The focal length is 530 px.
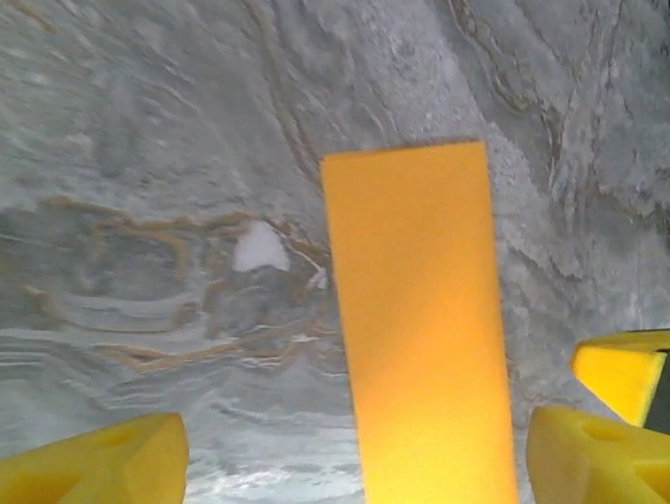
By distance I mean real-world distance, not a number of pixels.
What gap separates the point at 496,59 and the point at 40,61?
0.675ft

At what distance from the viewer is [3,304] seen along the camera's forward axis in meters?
0.137

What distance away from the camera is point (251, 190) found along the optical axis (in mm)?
180

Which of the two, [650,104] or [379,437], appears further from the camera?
[650,104]

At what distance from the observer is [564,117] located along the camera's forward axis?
0.996ft

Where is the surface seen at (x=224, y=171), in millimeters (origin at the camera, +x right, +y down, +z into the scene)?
(-36, -27, 174)

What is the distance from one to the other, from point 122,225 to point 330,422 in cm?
10.8

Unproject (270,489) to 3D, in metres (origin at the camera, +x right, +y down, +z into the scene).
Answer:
(-0.023, 0.085, 0.190)

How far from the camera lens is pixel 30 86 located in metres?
0.139

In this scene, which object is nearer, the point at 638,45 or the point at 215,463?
the point at 215,463

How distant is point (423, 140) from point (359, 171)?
40mm

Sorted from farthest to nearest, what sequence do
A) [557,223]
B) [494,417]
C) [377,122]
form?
[557,223], [494,417], [377,122]

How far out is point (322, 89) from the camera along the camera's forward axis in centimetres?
19.7

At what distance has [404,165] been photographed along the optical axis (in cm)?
22.5

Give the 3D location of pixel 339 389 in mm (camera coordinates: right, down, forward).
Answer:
(2, 53, 207)

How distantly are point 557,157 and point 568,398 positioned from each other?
0.475 ft

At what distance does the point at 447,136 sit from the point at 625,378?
0.431 ft

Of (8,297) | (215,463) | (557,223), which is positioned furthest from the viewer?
(557,223)

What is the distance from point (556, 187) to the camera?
300 millimetres

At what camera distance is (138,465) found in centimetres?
7.6

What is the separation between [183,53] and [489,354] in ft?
0.650

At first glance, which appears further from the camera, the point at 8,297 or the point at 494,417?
the point at 494,417

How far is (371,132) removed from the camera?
0.212 metres
